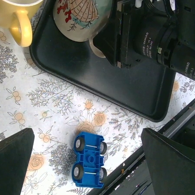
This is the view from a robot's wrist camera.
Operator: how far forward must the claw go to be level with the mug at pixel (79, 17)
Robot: 0.20 meters more.
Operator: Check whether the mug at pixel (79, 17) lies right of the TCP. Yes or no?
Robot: No
